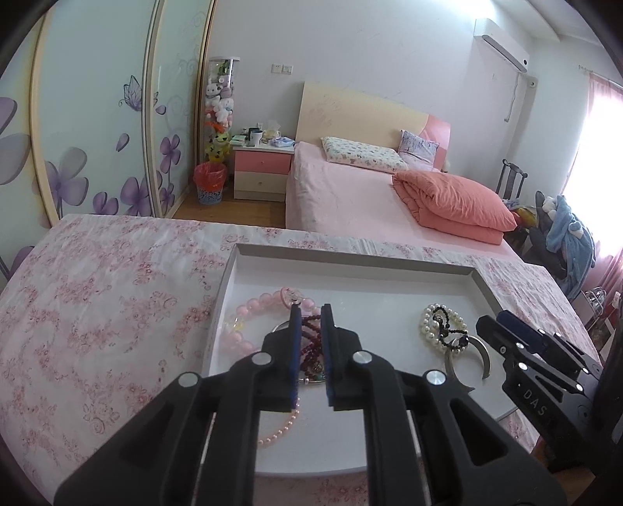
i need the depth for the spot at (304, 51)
1.44m
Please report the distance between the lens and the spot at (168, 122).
1.19m
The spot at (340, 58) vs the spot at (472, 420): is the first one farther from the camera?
yes
